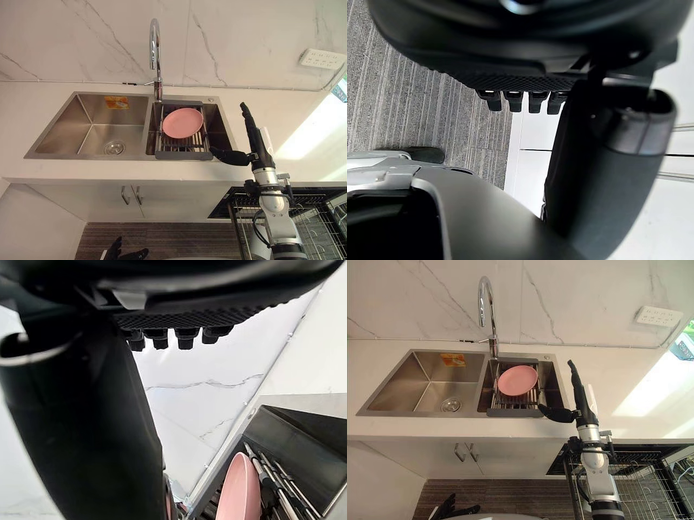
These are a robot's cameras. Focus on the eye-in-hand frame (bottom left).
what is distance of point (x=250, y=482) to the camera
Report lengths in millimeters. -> approximately 272 mm
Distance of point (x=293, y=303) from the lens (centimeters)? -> approximately 52.7 cm
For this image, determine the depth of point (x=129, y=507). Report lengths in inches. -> approximately 2.5 in
